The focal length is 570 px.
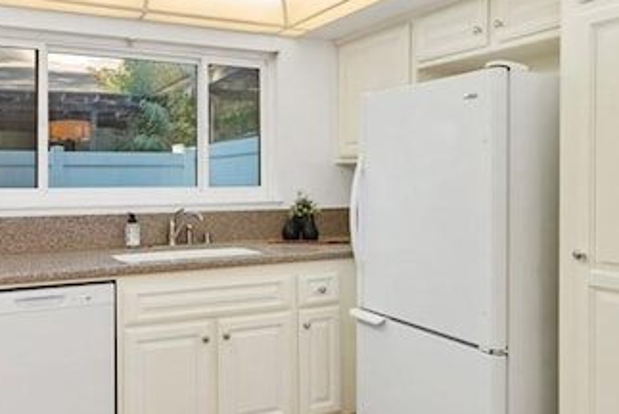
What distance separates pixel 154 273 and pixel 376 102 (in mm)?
1227

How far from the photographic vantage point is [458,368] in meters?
2.23

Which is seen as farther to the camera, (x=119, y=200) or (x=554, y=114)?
(x=119, y=200)

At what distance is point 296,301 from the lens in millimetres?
2792

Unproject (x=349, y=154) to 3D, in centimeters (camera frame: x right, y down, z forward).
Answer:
(22, -32, 352)

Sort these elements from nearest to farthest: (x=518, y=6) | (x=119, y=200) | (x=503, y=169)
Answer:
(x=503, y=169) < (x=518, y=6) < (x=119, y=200)

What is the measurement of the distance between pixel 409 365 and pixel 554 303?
0.60 meters

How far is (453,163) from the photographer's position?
222cm

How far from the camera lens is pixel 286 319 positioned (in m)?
2.76

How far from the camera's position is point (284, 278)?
9.04 feet

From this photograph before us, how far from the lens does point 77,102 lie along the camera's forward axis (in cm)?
290

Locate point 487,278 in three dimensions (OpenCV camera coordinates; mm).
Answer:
(597, 243, 2112)

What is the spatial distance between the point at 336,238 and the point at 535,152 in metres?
1.53

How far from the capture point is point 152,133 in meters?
3.14

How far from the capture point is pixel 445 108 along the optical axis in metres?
2.25

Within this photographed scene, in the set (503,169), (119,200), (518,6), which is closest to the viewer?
(503,169)

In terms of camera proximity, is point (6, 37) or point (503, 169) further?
point (6, 37)

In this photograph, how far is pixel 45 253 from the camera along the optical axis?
2.64 m

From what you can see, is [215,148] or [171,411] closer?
[171,411]

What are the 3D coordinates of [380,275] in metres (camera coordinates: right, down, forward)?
(0.29, 0.29, 2.59)

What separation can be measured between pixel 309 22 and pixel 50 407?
7.68 feet

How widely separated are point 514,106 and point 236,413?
5.71 ft

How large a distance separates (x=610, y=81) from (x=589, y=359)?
0.89 meters
